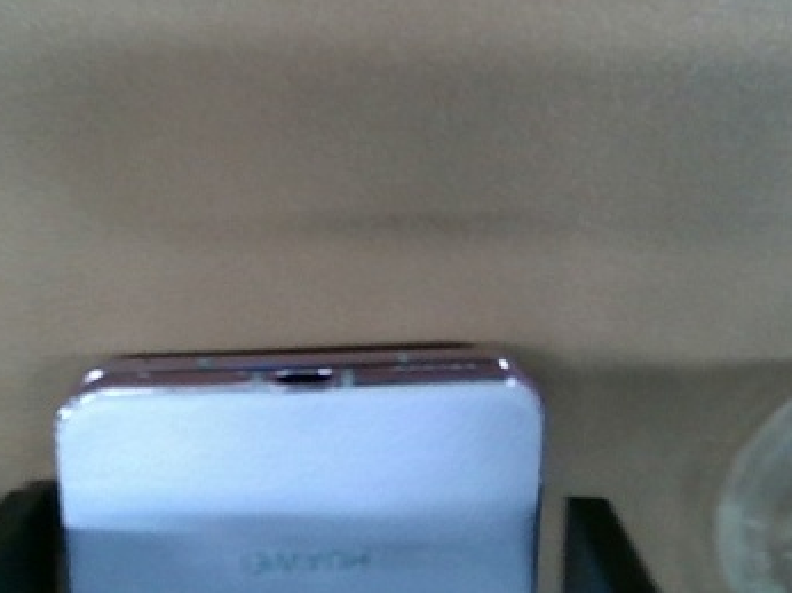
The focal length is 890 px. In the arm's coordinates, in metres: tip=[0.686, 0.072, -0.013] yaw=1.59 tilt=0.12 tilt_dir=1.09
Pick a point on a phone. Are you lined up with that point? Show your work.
Phone: at (298, 552)
Spot straight below the gripper: (318, 520)
Error right in the picture ~ -0.004 m
Error up in the picture ~ 0.009 m (as if seen from straight overhead; perspective puts the point's pixel below the landing spot)
Picture right, in the arm's axes = (cos(yaw), sin(yaw)) = (cos(1.59), sin(1.59)) = (-0.019, 1.000)
Picture up, in the arm's axes = (-sin(yaw), cos(yaw)) = (-1.000, -0.019)
Move = error right * picture right + error up * picture up = -0.004 * (-0.019, 1.000) + 0.009 * (-1.000, -0.019) = (-0.009, -0.004) m
Goal = tip + move = (0.686, 0.072) + (-0.009, -0.004) = (0.677, 0.068) m
Distance to move = sqrt((-0.009)**2 + (-0.004)**2) = 0.010 m
Lined up (within 0.02 m)? 0.010 < 0.02, so yes
